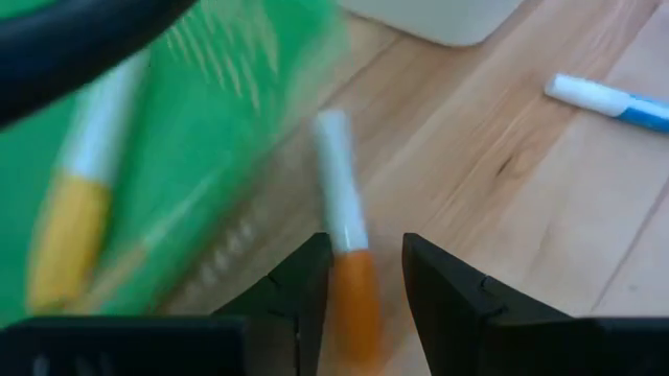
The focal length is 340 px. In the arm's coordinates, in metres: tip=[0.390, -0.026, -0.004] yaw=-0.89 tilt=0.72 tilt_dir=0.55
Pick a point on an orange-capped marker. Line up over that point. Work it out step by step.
Orange-capped marker: at (350, 261)
Where the gripper would land: (368, 250)
Offset right in the image: about -0.007 m
Offset up in the image: about -0.004 m
Image right, in the arm's axes = (cos(yaw), sin(yaw)) = (cos(-0.89), sin(-0.89)) = (0.629, -0.777)
Image up, in the arm's axes = (-sin(yaw), cos(yaw)) = (0.777, 0.629)
Move = offset right * image right + offset up * image up = -0.007 * (0.629, -0.777) + (-0.004) * (0.777, 0.629) = (-0.008, 0.003) m
Goal = tip + move = (0.390, -0.026) + (-0.008, 0.003) = (0.382, -0.023) m
Length of the move = sqrt((-0.008)^2 + 0.003^2) = 0.009 m
Lined up before the move (within 0.02 m)? 0.009 < 0.02, so yes
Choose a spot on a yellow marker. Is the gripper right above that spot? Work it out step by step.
Yellow marker: at (72, 219)
Where the gripper would land: (368, 250)
Offset right in the image: about -0.093 m
Offset up in the image: about 0.008 m
Image right, in the arm's axes = (cos(yaw), sin(yaw)) = (cos(-0.89), sin(-0.89)) = (0.629, -0.777)
Image up, in the arm's axes = (-sin(yaw), cos(yaw)) = (0.777, 0.629)
Move = offset right * image right + offset up * image up = -0.093 * (0.629, -0.777) + 0.008 * (0.777, 0.629) = (-0.052, 0.077) m
Goal = tip + move = (0.390, -0.026) + (-0.052, 0.077) = (0.338, 0.051) m
Length of the move = sqrt((-0.052)^2 + 0.077^2) = 0.093 m
Lined up (within 0.02 m)? 0.093 >= 0.02, so no
